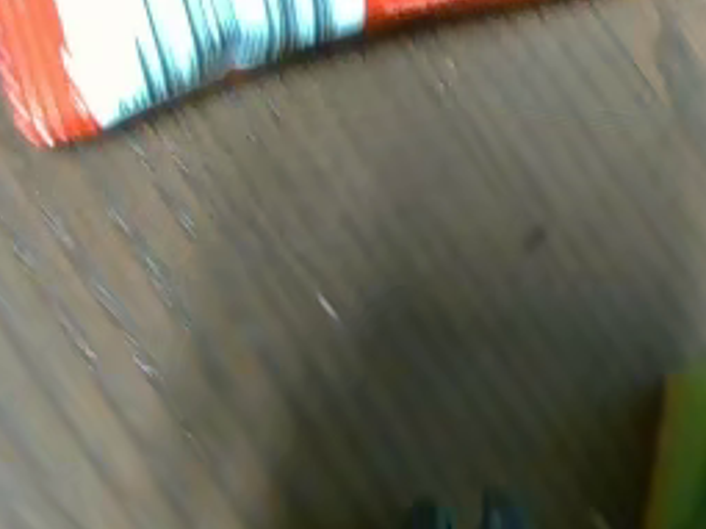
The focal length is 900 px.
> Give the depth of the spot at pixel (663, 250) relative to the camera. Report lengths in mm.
About 128 mm.
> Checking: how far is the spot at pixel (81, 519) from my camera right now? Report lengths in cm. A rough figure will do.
About 9 cm.
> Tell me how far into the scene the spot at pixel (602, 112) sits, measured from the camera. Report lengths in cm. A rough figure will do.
About 13 cm.
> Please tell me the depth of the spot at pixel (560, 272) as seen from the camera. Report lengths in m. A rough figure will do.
About 0.12 m.
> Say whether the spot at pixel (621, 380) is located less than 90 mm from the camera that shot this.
No.
